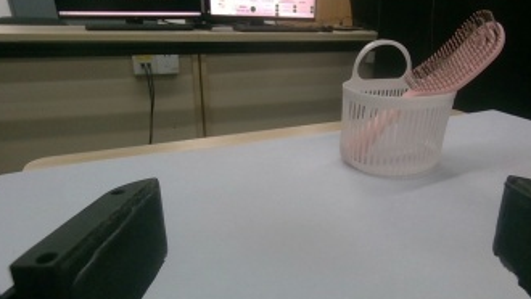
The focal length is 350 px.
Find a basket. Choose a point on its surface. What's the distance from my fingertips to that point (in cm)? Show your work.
Where the fingertips would meet: pixel (324, 192), depth ≈ 11.4 cm
Basket: pixel (393, 124), depth ≈ 37.1 cm
Forward = object depth − fingertip depth = 37.1 − 11.4 = 25.7 cm
Right of the fingertips ≈ 9.5 cm
Down from the fingertips ≈ -5.5 cm
Straight-line distance = √(forward² + right² + down²) = √(25.7² + 9.5² + (-5.5)²) = 27.9 cm
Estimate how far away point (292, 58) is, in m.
1.637
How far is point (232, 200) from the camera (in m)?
0.345
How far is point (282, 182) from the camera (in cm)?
38.4
